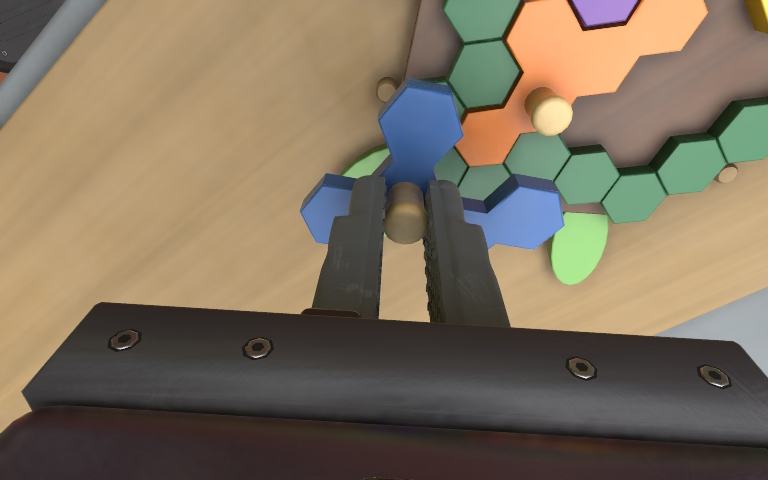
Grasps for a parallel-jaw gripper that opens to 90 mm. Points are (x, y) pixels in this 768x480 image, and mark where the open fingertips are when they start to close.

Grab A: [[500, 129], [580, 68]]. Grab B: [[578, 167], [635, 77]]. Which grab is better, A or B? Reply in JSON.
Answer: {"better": "A", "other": "misses"}

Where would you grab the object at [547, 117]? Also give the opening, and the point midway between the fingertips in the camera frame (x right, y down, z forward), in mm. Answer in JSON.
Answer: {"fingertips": [[503, 133], [581, 70]], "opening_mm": 37, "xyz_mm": [63, -55, 184]}

